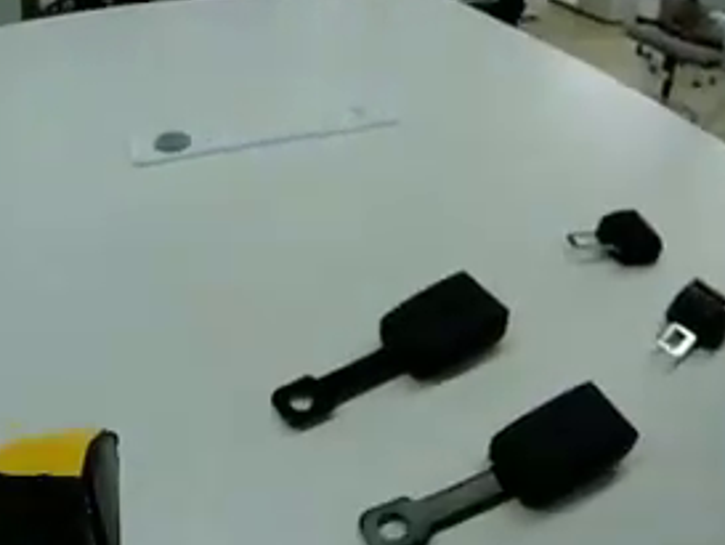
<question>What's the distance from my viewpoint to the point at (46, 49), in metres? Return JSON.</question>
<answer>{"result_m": 0.757}</answer>
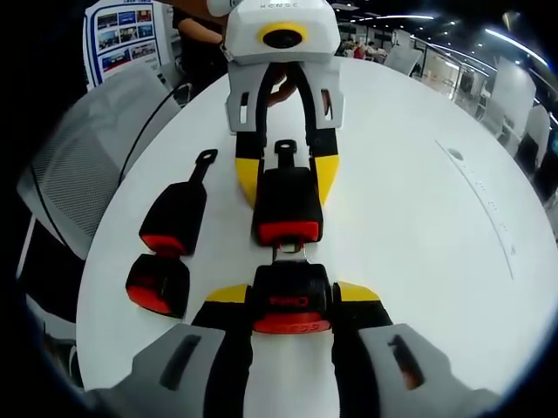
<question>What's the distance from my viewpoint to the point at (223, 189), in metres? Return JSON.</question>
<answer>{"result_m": 0.189}</answer>
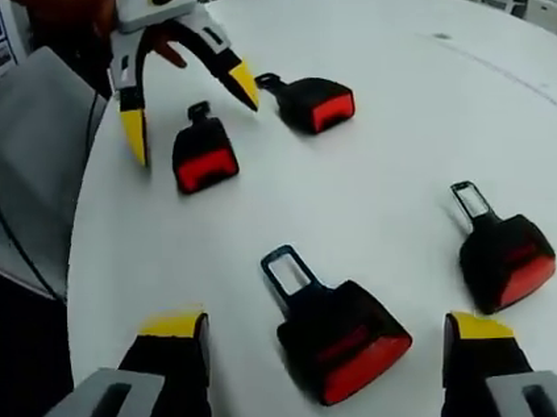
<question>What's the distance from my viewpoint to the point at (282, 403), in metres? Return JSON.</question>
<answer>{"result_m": 0.118}</answer>
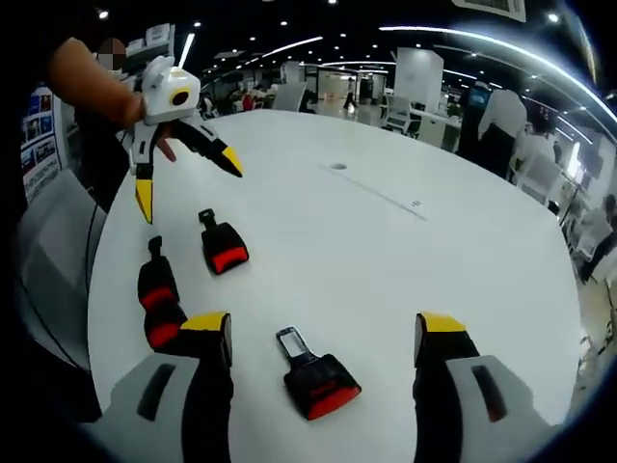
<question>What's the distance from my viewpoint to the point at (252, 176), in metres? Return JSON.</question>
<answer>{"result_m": 0.484}</answer>
